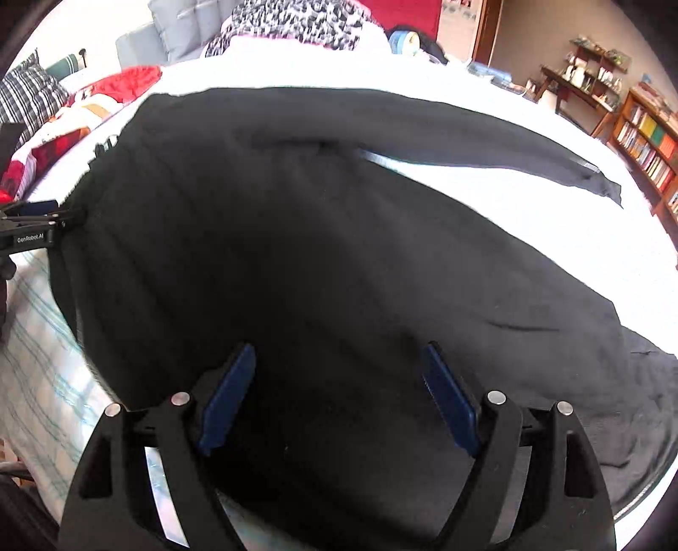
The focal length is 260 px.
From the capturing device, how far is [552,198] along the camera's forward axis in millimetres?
207

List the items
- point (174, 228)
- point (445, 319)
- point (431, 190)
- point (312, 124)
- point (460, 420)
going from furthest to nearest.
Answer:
point (312, 124)
point (431, 190)
point (174, 228)
point (445, 319)
point (460, 420)

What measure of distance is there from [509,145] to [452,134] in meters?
0.10

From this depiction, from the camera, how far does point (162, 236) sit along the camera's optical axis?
157 millimetres

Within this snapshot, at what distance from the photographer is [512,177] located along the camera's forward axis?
0.22 meters

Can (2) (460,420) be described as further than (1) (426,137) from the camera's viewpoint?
No

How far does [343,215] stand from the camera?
169 mm

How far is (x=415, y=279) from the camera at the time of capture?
145 mm

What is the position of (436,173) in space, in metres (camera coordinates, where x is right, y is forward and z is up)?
(0.090, 0.209, 0.094)

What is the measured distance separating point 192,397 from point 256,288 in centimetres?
7.8

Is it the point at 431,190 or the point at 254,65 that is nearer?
the point at 431,190

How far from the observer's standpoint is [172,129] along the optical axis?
22.6 cm

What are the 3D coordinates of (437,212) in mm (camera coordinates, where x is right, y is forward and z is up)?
(74, 176, 47)

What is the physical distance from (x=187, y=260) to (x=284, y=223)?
0.07 m

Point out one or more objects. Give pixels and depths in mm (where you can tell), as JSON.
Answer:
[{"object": "pants", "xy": [318, 233], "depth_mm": 159}, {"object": "cuff", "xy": [610, 190]}]

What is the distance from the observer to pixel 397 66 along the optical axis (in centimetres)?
38.3

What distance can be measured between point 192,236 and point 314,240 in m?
0.09

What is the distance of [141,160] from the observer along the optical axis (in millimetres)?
200
